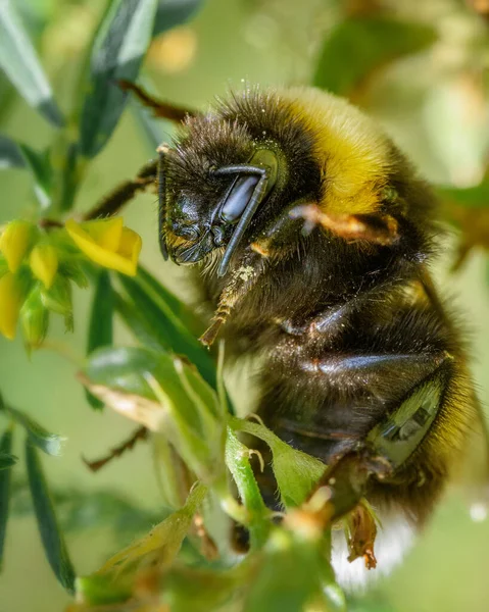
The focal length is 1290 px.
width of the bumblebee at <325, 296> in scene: 9 millimeters
